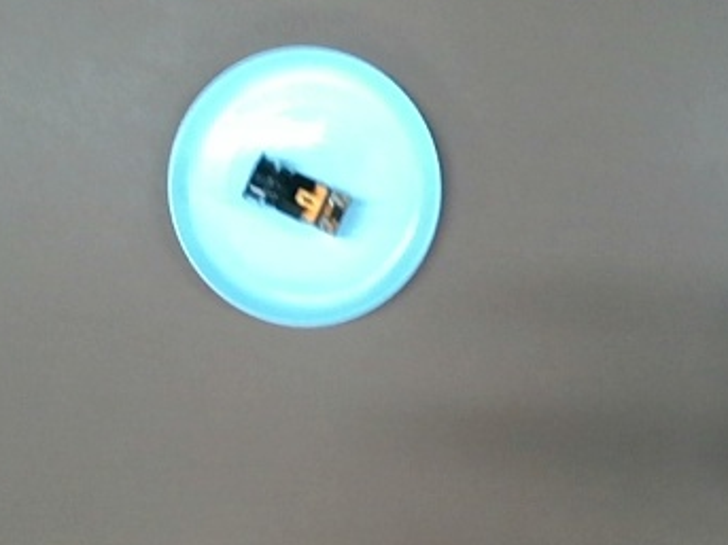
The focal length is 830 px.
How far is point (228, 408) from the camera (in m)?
0.607
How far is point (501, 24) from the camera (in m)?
0.549
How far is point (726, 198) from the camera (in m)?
0.563
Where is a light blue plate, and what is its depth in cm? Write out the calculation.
Position in the image: (315, 109)
Endpoints: (304, 47), (304, 325)
Apparent size = 325 - 47 = 278 px
Actual size: about 18.7 cm
Depth = focal length * actual size / apparent size = 830 * 18.7 / 278 = 55.8 cm
